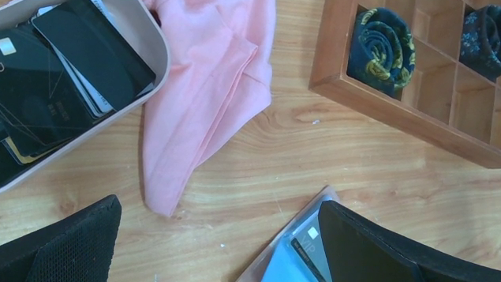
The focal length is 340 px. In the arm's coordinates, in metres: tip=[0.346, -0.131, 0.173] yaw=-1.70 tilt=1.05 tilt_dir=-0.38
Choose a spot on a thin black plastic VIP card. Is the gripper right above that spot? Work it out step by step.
Thin black plastic VIP card: at (26, 84)
Going straight down, the gripper lands at: (149, 203)
Offset right in the picture ~ -0.095 m
Offset up in the picture ~ 0.081 m
Picture right, in the arm's axes = (cos(yaw), sin(yaw)) = (cos(-1.70), sin(-1.70)) = (-0.129, -0.992)
Picture up, in the arm's axes = (-sin(yaw), cos(yaw)) = (0.992, -0.129)
Move = offset right * picture right + offset up * picture up = -0.095 * (-0.129, -0.992) + 0.081 * (0.992, -0.129) = (0.093, 0.084) m
New position = tip + move = (0.346, -0.131) + (0.093, 0.084) = (0.439, -0.047) m
Length of the move = sqrt(0.093**2 + 0.084**2) = 0.125 m
Lined up (within 0.02 m)? 0.125 >= 0.02, so no
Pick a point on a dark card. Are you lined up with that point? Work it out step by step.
Dark card: at (74, 26)
Going straight down, the gripper lands at: (149, 203)
Offset right in the picture ~ -0.067 m
Offset up in the picture ~ 0.130 m
Picture right, in the arm's axes = (cos(yaw), sin(yaw)) = (cos(-1.70), sin(-1.70)) = (-0.129, -0.992)
Picture up, in the arm's axes = (-sin(yaw), cos(yaw)) = (0.992, -0.129)
Move = offset right * picture right + offset up * picture up = -0.067 * (-0.129, -0.992) + 0.130 * (0.992, -0.129) = (0.138, 0.050) m
New position = tip + move = (0.346, -0.131) + (0.138, 0.050) = (0.484, -0.081) m
Length of the move = sqrt(0.138**2 + 0.050**2) = 0.147 m
Lined up (within 0.02 m)? 0.147 >= 0.02, so no
